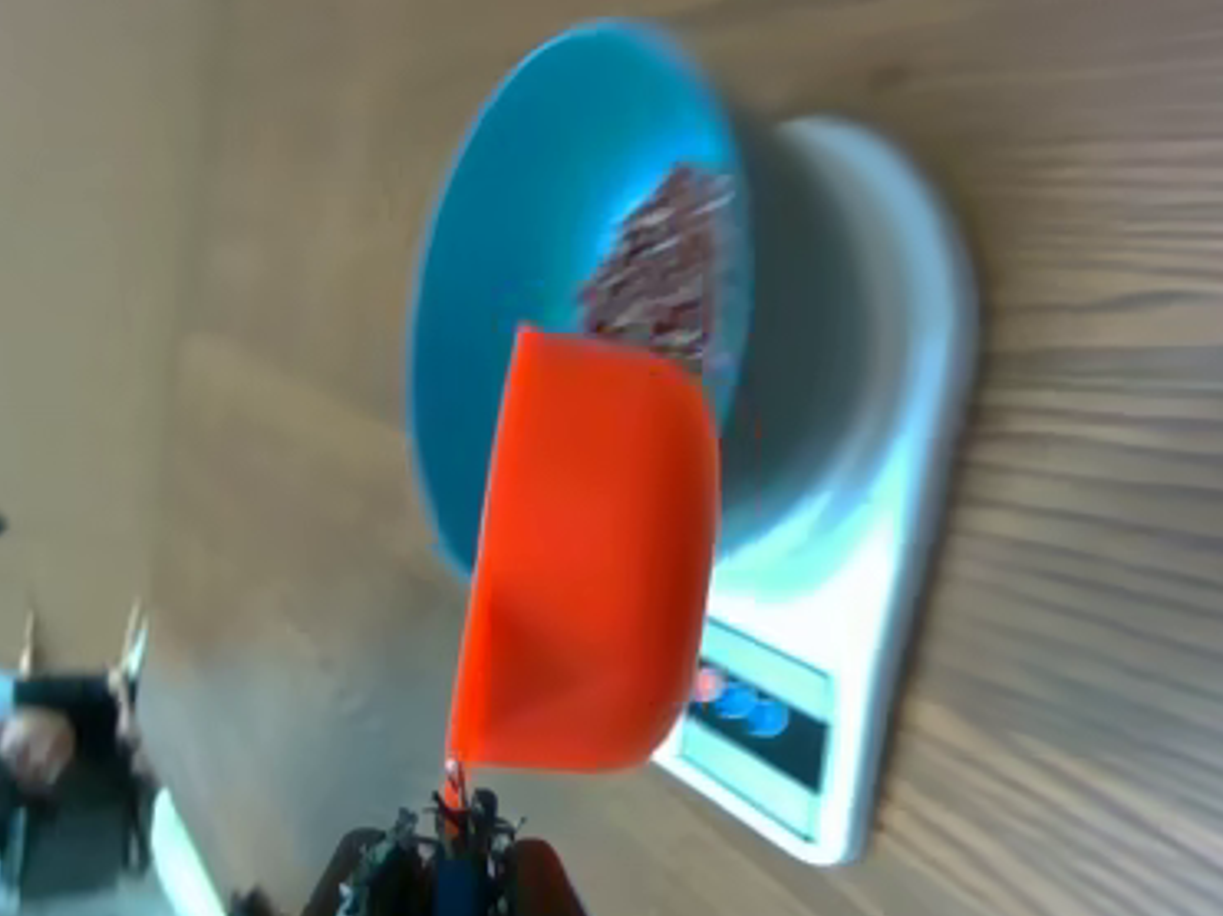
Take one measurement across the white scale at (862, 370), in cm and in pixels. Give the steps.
Actual span ≈ 21.4 cm
Edges: (769, 838), (882, 139)
Span in pixels = sqrt((882 - 769)^2 + (838 - 139)^2) = 708 px
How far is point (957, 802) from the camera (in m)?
0.297
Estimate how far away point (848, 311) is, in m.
0.274
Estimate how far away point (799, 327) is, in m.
0.257
